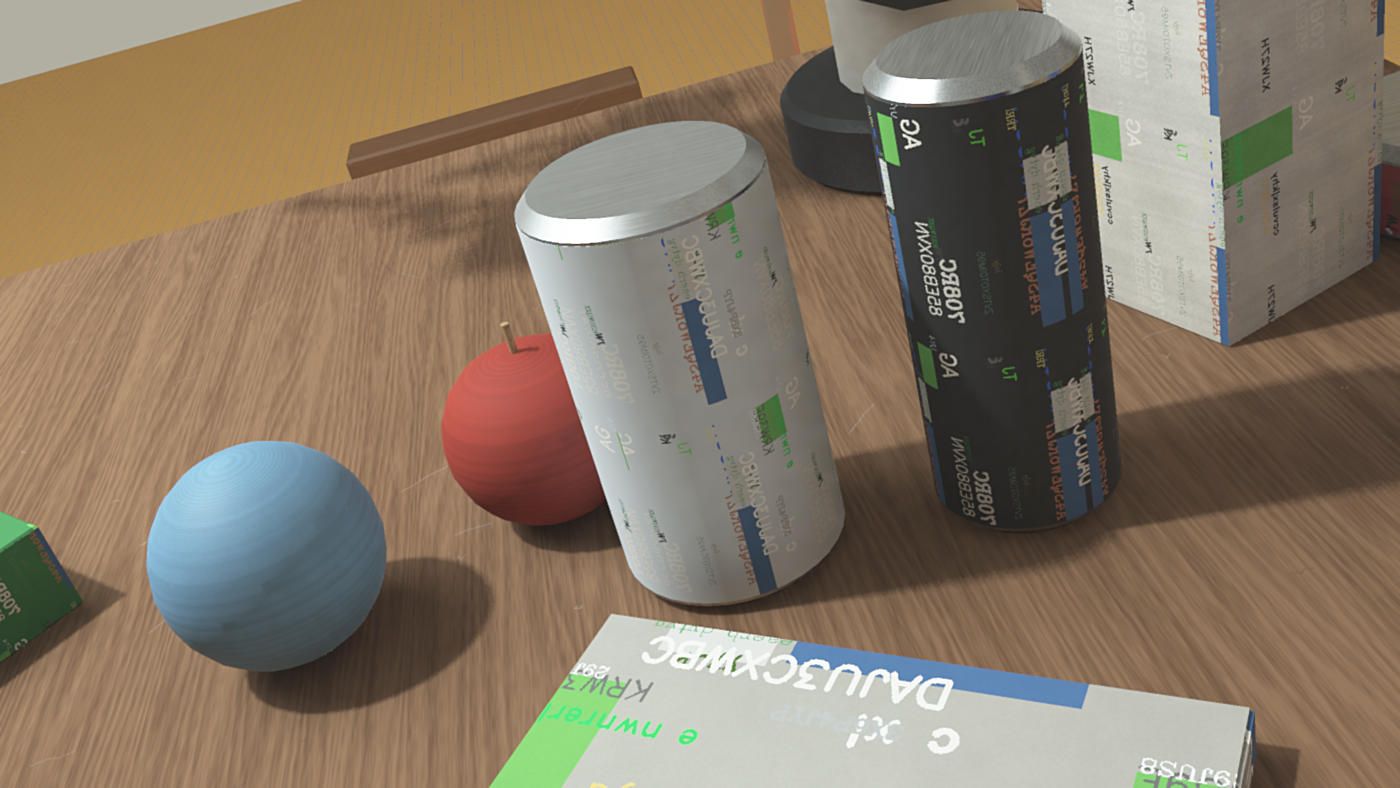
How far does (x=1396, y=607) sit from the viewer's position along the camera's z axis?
0.329m

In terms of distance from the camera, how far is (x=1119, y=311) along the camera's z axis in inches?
18.53

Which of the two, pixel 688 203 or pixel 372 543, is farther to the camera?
pixel 372 543

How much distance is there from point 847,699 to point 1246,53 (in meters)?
0.219

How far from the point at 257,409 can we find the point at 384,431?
74 millimetres

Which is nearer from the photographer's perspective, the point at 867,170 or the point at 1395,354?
the point at 1395,354

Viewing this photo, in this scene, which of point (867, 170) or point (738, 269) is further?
point (867, 170)

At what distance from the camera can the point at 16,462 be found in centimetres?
57.2

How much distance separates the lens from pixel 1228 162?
406 mm

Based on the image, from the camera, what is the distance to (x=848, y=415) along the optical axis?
17.92 inches

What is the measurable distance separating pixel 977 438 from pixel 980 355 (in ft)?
0.088

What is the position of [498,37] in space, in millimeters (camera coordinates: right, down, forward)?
(-527, -932, 3599)

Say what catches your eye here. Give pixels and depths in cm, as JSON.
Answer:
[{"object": "ball", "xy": [266, 556], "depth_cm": 37.1}]

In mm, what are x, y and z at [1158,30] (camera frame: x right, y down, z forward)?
(134, -106, 403)

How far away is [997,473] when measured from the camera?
1.215 feet

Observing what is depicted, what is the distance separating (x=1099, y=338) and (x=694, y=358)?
0.351ft

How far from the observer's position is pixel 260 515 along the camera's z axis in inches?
14.68

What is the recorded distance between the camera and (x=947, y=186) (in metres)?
0.328
